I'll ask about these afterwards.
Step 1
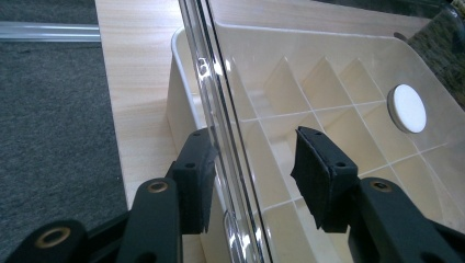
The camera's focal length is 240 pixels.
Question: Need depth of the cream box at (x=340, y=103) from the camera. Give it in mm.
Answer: 241

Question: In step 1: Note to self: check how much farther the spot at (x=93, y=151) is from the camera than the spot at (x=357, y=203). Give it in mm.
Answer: 715

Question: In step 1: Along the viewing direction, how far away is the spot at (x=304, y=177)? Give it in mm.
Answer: 85

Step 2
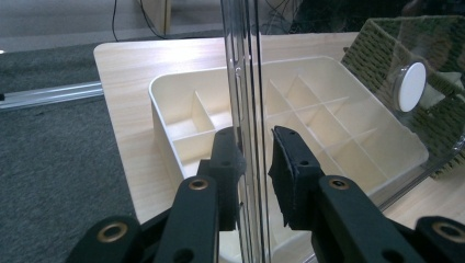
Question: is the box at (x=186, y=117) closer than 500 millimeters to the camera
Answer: yes

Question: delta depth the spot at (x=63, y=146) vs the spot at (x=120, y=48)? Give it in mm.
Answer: 538

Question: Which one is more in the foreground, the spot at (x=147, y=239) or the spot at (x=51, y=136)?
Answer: spot at (x=147, y=239)

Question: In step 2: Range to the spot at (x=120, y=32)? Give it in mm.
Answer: 1425

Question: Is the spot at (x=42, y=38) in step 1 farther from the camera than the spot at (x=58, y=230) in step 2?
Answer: yes

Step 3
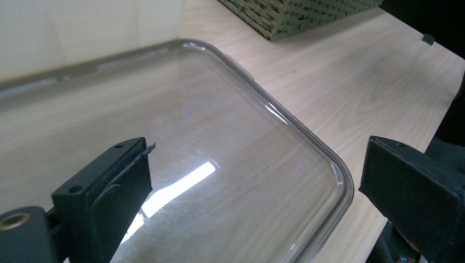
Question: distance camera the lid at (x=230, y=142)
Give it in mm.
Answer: 178

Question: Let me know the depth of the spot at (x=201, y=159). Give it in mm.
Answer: 163

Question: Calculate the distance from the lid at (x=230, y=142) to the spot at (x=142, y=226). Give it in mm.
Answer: 82

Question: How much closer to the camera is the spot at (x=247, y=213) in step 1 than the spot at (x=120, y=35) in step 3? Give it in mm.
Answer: 106

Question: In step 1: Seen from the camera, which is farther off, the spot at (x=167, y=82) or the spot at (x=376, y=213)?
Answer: spot at (x=167, y=82)

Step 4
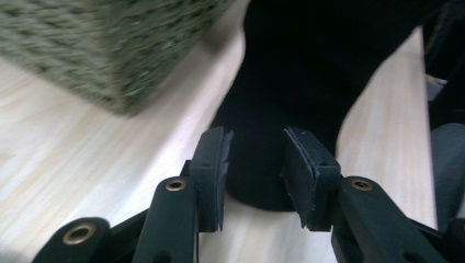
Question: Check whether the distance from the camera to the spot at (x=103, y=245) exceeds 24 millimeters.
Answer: yes

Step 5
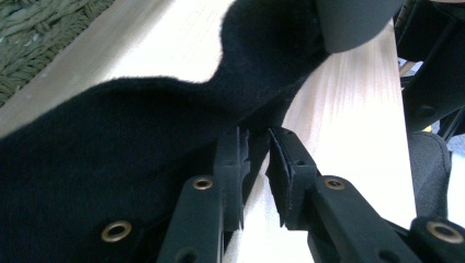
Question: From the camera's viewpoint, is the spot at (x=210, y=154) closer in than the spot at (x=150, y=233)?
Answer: no

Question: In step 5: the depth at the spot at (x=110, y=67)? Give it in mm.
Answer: 117

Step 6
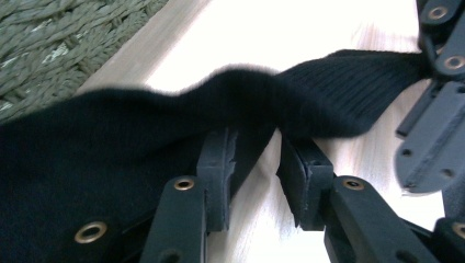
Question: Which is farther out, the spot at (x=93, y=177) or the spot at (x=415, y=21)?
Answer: spot at (x=415, y=21)

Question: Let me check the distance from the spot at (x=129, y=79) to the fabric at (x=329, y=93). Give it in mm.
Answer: 96

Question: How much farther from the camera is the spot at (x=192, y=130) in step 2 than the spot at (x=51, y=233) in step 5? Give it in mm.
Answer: 239

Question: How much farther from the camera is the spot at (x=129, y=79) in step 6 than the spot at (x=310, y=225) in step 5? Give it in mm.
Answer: 50

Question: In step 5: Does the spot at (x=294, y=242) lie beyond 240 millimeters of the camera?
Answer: no

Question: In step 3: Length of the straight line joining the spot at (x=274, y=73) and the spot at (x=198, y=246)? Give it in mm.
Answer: 186

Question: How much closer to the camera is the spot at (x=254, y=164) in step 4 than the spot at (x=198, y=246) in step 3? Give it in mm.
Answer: 22

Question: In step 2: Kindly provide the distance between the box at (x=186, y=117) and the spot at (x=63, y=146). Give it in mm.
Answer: 849

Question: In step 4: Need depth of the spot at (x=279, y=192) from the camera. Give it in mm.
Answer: 104

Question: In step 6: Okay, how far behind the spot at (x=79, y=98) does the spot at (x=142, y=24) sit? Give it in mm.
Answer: 48

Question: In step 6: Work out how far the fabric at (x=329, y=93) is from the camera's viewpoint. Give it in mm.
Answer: 81

